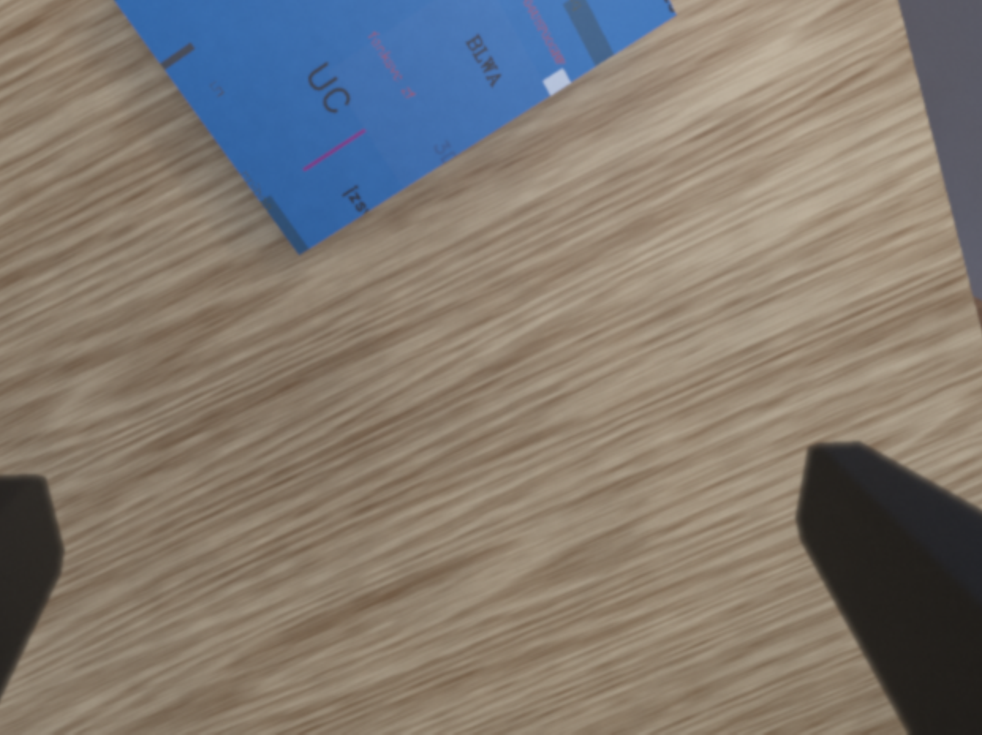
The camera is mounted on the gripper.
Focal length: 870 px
Relative to the gripper's fingertips, the book is positioned 0.019m to the left, 0.008m up and 0.286m forward.
Depth-wise, along the approach, the surface at (109, 612) lies in front of the fingers by 0.289m.
Measured from the fingertips, the surface at (245, 395) is 0.338m away.
To reach the surface at (109, 612), the hand has to go left.
To face the surface at (109, 612) head-on, the arm should shift in its camera frame down.
